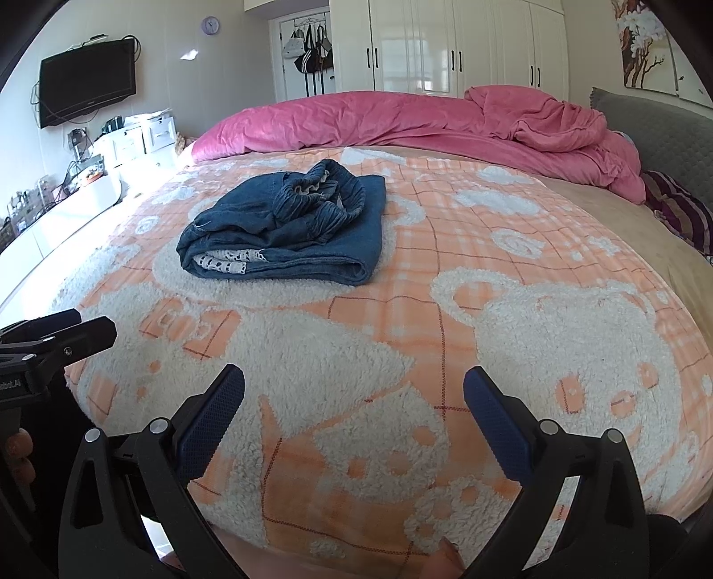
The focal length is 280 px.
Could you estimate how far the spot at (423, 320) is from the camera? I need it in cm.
17.2cm
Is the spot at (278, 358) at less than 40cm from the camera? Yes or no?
yes
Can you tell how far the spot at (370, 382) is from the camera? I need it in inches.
5.5in
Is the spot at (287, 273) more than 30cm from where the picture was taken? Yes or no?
no
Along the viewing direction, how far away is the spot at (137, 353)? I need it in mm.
161mm
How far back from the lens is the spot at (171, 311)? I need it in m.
0.195m
